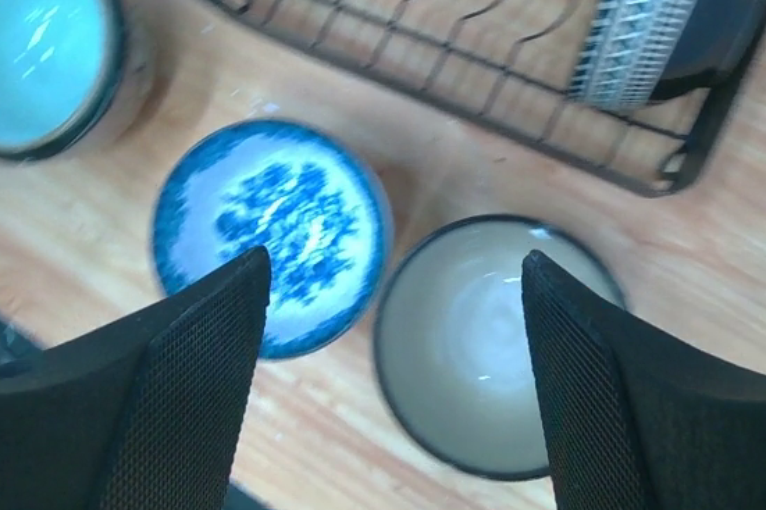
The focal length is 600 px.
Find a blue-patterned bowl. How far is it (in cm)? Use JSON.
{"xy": [270, 189], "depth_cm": 33.5}
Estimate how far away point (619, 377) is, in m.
0.076
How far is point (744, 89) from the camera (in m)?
0.332
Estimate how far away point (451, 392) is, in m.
0.311
